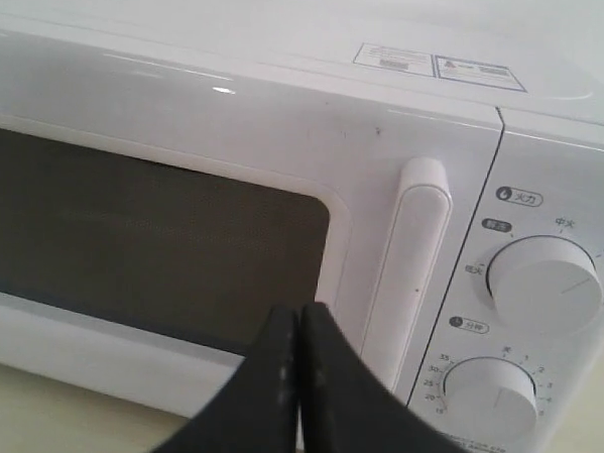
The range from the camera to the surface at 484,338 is 25.7 centimeters.
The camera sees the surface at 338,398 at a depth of 7.8 centimeters.
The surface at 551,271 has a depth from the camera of 21.3 centimeters.
